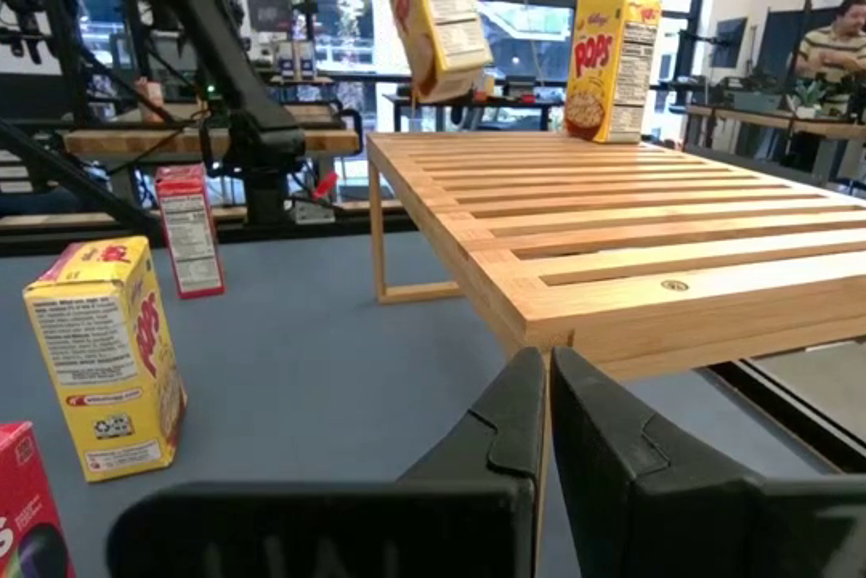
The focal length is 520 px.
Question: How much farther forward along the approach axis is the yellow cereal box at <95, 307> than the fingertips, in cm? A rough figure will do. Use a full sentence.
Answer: Ignoring sideways offset, the yellow cereal box at <95, 307> is ahead of the fingertips along the gripper's axis by 14cm.

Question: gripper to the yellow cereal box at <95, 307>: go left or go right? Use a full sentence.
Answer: To bring the tool in line with the yellow cereal box at <95, 307>, nudge it left.

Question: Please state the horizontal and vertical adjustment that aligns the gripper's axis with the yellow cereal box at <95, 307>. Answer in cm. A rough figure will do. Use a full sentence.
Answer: The in-plane displacement from the gripper axis to the yellow cereal box at <95, 307> amounts to 22cm to the left and 5cm down.

